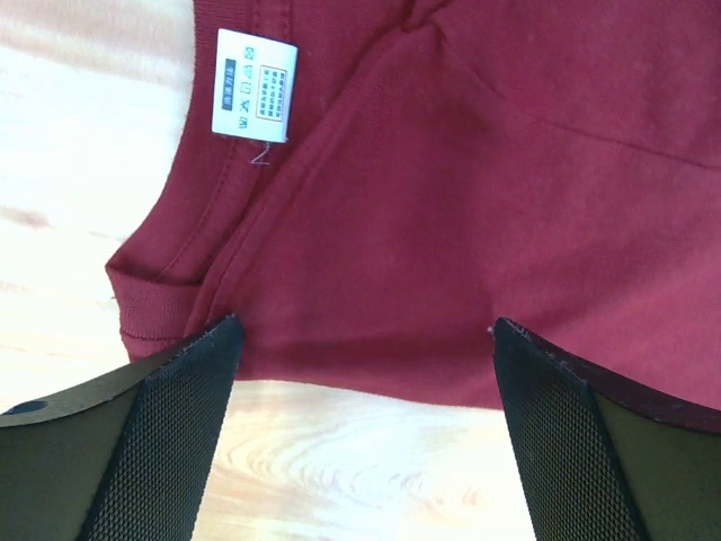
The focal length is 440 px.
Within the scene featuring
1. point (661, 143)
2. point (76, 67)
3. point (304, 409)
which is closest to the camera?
point (76, 67)

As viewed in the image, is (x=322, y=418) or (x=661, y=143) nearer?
(x=661, y=143)

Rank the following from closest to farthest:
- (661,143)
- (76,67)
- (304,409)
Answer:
(76,67) < (661,143) < (304,409)

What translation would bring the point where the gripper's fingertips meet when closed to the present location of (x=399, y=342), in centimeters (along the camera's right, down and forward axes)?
(1.2, 0.4, 0.6)

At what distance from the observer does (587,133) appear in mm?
137

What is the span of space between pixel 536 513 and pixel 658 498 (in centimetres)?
5.4

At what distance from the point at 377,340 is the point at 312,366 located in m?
0.025

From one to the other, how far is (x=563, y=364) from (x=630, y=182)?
3.04 inches

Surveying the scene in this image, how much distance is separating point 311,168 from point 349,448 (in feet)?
0.371

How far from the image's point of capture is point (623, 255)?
0.149m

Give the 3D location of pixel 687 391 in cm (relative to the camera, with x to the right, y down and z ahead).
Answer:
(12.9, 4.8, 17.6)

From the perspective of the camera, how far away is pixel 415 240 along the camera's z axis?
141 mm

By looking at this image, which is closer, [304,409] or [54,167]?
[54,167]

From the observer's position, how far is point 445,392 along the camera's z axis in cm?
16.4

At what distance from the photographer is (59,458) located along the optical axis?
0.208ft

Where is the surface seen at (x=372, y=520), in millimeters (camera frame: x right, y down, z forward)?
(2, 110, 194)

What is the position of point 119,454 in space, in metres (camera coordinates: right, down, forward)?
(-0.045, 0.033, 0.079)

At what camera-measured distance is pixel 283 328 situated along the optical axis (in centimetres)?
14.6

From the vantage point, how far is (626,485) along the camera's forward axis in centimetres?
7.3

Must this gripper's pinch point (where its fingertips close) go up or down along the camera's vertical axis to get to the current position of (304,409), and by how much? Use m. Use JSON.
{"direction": "down", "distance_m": 0.032}

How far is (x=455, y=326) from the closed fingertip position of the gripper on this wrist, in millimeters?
32

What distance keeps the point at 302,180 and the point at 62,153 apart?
0.233ft

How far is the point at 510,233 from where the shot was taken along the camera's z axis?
5.66 inches

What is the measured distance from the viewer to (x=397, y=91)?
12.4cm

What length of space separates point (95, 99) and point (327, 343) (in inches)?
3.97

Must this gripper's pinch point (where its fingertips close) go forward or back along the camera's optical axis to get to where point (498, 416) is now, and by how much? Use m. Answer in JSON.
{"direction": "forward", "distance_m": 0.028}

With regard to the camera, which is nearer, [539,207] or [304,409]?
[539,207]
